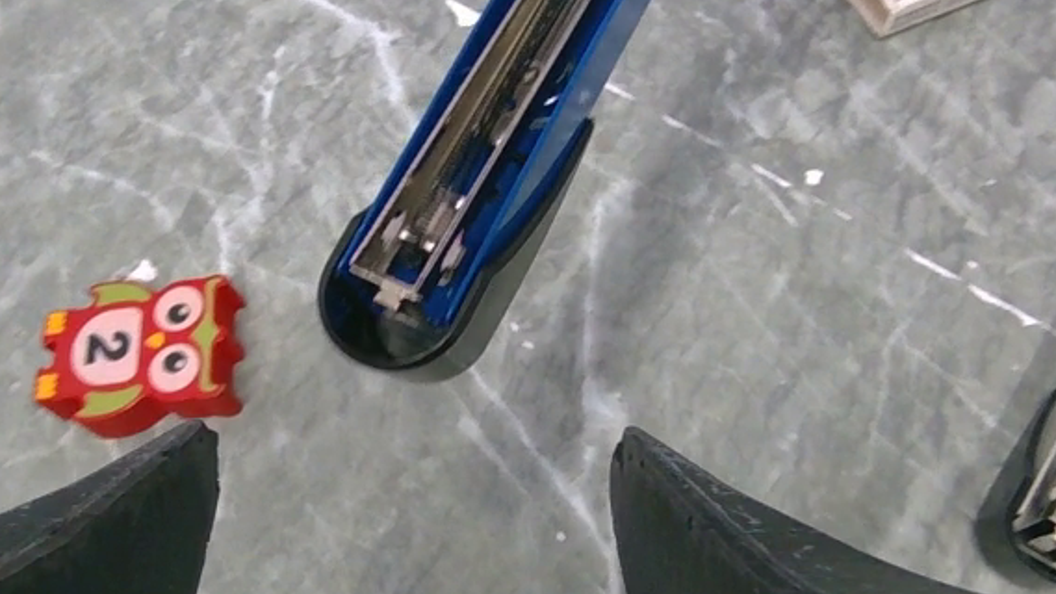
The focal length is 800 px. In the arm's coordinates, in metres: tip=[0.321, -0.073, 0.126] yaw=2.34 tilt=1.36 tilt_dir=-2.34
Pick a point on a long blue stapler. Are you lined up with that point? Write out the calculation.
Long blue stapler: at (433, 255)
Spot straight below the gripper: (482, 570)
Error right in the picture ≈ 0.009 m, ignoring height (the point only appears left of the landing spot because of the viewpoint)
Error up in the picture ≈ 0.021 m
Picture right, in the arm's axes = (cos(yaw), sin(yaw)) = (cos(2.34), sin(2.34)) = (-0.696, 0.718)
Picture up, in the arm's axes = (-sin(yaw), cos(yaw)) = (-0.718, -0.696)
Move = error right × picture right + error up × picture up = 0.009 × (-0.696, 0.718) + 0.021 × (-0.718, -0.696) = (-0.021, -0.008) m
Goal = tip + move = (0.321, -0.073) + (-0.021, -0.008) = (0.300, -0.081) m
Distance to move = √((-0.021)² + (-0.008)²) = 0.022 m
Lined up (within 0.02 m)? 0.022 ≥ 0.02, so no
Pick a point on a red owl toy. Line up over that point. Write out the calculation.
Red owl toy: at (143, 348)
Spot straight below the gripper: (482, 570)
Error right in the picture ≈ -0.116 m
Error up in the picture ≈ 0.075 m
Picture right, in the arm's axes = (cos(yaw), sin(yaw)) = (cos(2.34), sin(2.34)) = (-0.696, 0.718)
Picture up, in the arm's axes = (-sin(yaw), cos(yaw)) = (-0.718, -0.696)
Move = error right × picture right + error up × picture up = -0.116 × (-0.696, 0.718) + 0.075 × (-0.718, -0.696) = (0.027, -0.135) m
Goal = tip + move = (0.321, -0.073) + (0.027, -0.135) = (0.348, -0.208) m
Distance to move = √(0.027² + (-0.135)²) = 0.138 m
Lined up before the move (within 0.02 m)? 0.138 ≥ 0.02, so no
